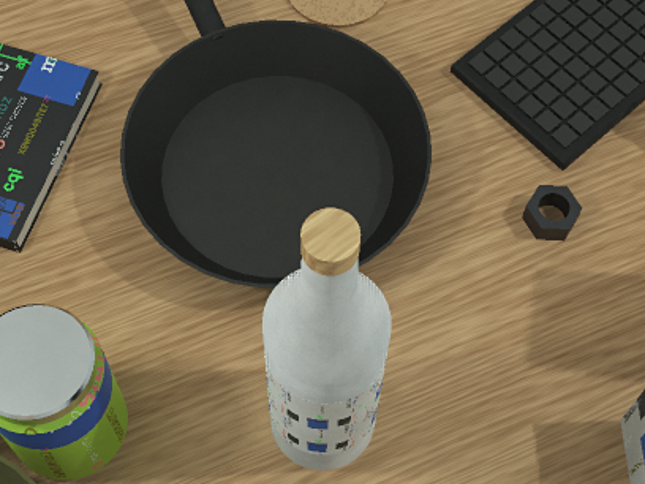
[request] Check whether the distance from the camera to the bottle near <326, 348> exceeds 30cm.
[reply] Yes.
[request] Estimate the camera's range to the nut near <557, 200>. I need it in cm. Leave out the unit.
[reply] 92
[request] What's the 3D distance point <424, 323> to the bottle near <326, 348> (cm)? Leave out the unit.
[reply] 25
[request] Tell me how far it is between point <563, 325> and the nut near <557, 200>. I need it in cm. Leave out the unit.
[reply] 10
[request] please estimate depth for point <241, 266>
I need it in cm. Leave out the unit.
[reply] 90
